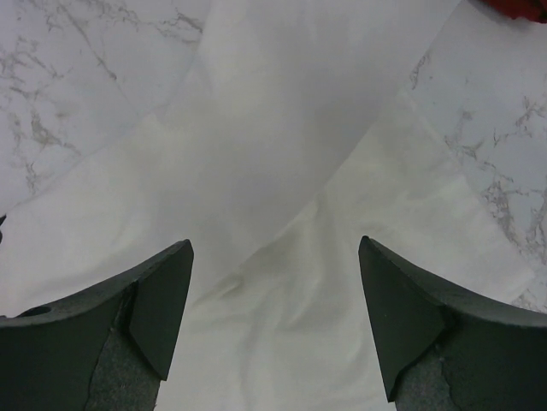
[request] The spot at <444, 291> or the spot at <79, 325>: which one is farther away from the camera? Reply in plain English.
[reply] It's the spot at <444, 291>.
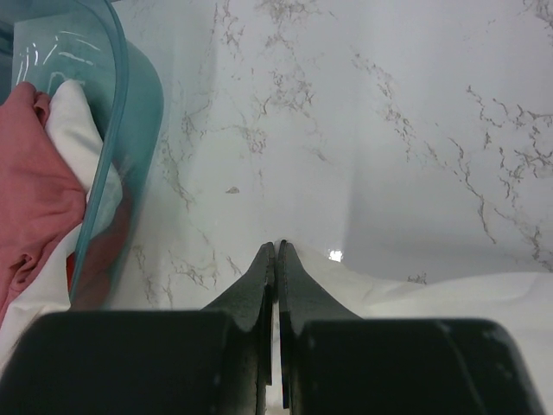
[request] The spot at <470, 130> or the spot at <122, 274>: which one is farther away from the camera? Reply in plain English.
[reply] It's the spot at <122, 274>.
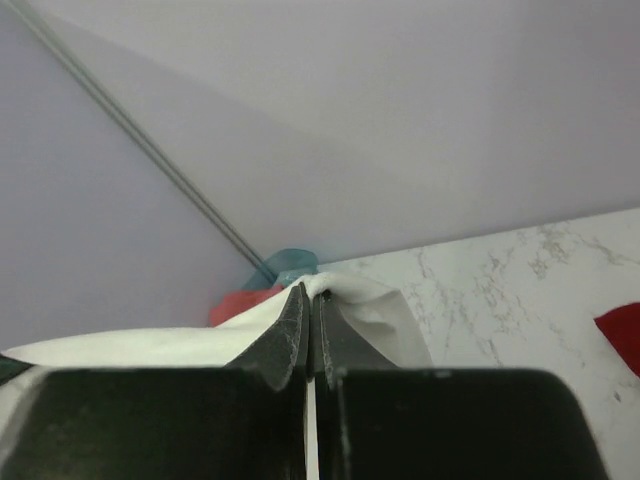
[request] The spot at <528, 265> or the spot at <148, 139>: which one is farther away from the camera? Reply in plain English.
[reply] It's the spot at <148, 139>.
